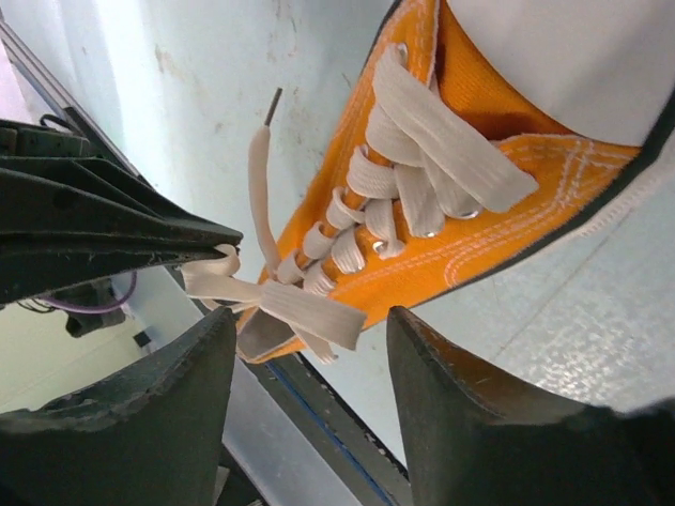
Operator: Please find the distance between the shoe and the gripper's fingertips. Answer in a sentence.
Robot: Measured at the fingertips, my distance to the shoe is 6.4 cm.
